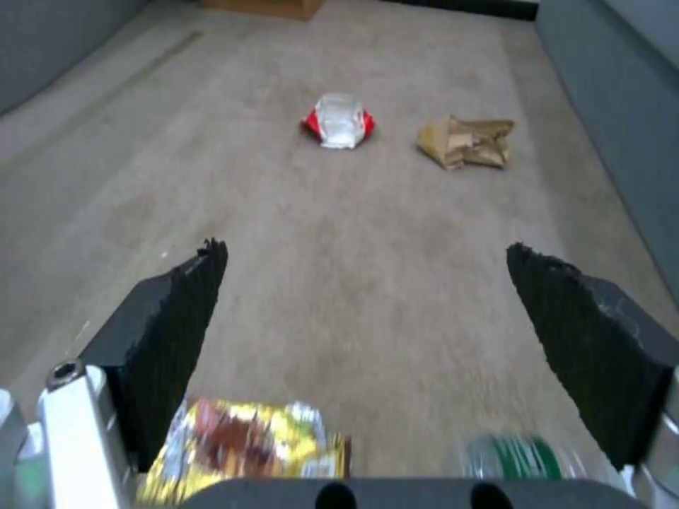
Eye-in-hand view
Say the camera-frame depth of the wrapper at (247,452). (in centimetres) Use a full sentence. The distance from the camera to the wrapper at (247,452) is 32.4cm.
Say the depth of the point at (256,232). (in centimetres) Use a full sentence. The distance from the camera to the point at (256,232) is 53.1cm.
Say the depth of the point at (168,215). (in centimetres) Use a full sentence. The distance from the camera to the point at (168,215) is 54.8cm.
